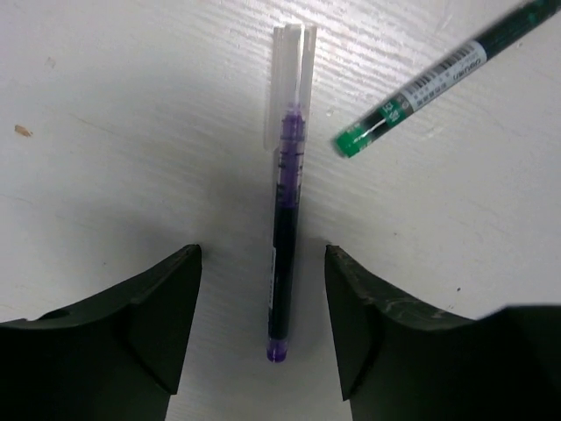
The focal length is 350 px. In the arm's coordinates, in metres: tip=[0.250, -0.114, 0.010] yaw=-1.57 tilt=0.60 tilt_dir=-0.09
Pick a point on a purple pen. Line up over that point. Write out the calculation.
Purple pen: pixel (294, 39)
Spot straight below the gripper: (261, 251)
Gap right in the picture: about 0.013 m
Gap up in the picture: about 0.084 m
Picture right, in the arm's axes = (cos(yaw), sin(yaw)) = (cos(-1.57), sin(-1.57)) = (0.001, -1.000)
Picture up, in the arm's axes = (-sin(yaw), cos(yaw)) = (1.000, 0.001)
Move = gap right * picture right + gap up * picture up = 0.013 * (0.001, -1.000) + 0.084 * (1.000, 0.001) = (0.084, -0.013) m
New position = tip + move = (0.250, -0.114) + (0.084, -0.013) = (0.334, -0.127) m
Distance to move = sqrt(0.084^2 + (-0.013)^2) = 0.085 m
Lined up before moving (within 0.02 m)? 0.085 >= 0.02, so no
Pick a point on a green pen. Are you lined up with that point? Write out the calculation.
Green pen: pixel (532, 13)
Spot straight below the gripper: (261, 251)
Gap right in the picture: about 0.095 m
Gap up in the picture: about 0.091 m
Picture right, in the arm's axes = (cos(yaw), sin(yaw)) = (cos(-1.57), sin(-1.57)) = (0.001, -1.000)
Picture up, in the arm's axes = (-sin(yaw), cos(yaw)) = (1.000, 0.001)
Move = gap right * picture right + gap up * picture up = 0.095 * (0.001, -1.000) + 0.091 * (1.000, 0.001) = (0.091, -0.095) m
New position = tip + move = (0.250, -0.114) + (0.091, -0.095) = (0.341, -0.209) m
Distance to move = sqrt(0.091^2 + (-0.095)^2) = 0.132 m
Lined up (within 0.02 m)? 0.132 >= 0.02, so no
